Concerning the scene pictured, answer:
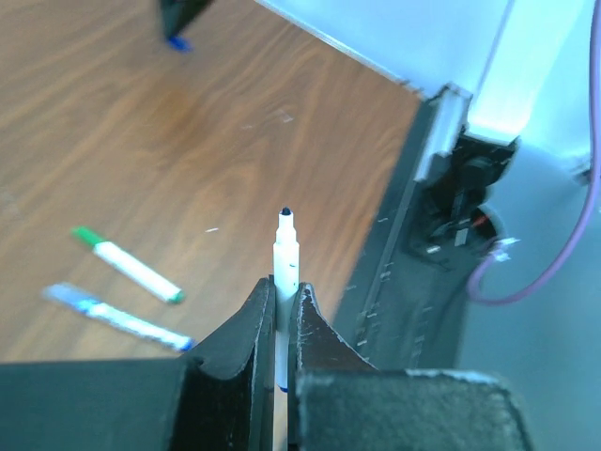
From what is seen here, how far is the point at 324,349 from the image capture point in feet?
0.273

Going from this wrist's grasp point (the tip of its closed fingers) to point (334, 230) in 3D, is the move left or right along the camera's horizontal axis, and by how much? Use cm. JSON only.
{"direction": "right", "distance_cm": 4.3}

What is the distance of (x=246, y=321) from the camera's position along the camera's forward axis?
100 mm

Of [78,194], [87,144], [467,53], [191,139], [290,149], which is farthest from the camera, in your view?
[467,53]

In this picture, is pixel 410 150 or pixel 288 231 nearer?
pixel 288 231

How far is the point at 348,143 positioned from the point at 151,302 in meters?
0.341

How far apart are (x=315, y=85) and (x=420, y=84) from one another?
0.795 ft

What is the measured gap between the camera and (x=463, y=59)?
0.636 m

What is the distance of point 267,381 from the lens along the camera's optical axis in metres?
0.093

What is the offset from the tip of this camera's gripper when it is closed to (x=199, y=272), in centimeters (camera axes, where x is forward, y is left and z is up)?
(22.7, 10.2, -2.0)

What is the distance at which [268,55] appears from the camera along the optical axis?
57.5cm

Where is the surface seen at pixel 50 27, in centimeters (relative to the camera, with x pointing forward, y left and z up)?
(47.1, 33.3, 26.1)

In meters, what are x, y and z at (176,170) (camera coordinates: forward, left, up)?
(0.424, 0.152, 0.067)

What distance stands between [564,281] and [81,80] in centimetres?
70.4

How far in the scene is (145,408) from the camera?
32 millimetres

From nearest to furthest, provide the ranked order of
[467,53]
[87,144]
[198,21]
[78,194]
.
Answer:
[78,194] < [87,144] < [198,21] < [467,53]

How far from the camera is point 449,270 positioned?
467 mm

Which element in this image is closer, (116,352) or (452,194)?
(116,352)

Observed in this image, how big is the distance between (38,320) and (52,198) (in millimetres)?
125

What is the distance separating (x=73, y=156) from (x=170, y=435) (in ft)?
1.451

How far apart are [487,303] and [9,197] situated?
0.545 metres

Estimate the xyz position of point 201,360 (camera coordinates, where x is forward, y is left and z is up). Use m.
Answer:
(0.073, 0.021, -0.026)

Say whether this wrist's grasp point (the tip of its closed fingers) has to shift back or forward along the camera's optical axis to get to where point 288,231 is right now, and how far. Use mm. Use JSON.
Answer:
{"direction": "back", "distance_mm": 23}

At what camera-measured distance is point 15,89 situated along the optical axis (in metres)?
0.412

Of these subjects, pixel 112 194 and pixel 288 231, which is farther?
pixel 112 194

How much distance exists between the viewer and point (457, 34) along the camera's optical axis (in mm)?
608

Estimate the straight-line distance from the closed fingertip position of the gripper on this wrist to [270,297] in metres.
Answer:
0.027
